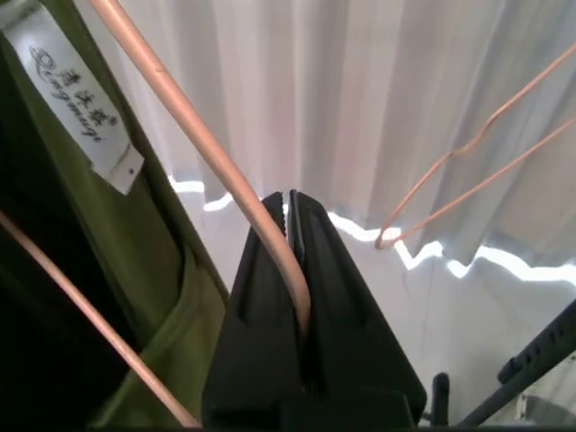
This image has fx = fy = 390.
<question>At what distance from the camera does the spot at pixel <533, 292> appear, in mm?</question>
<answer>1364 millimetres.</answer>
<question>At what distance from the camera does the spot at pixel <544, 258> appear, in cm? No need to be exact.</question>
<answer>134 centimetres.</answer>
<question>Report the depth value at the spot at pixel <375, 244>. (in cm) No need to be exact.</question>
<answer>149 centimetres.</answer>
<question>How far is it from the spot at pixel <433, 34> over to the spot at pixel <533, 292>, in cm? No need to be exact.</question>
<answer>93 centimetres.</answer>
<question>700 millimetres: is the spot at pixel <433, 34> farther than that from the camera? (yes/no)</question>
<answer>Yes.</answer>
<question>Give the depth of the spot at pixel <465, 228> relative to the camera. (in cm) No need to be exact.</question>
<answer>132 centimetres.</answer>
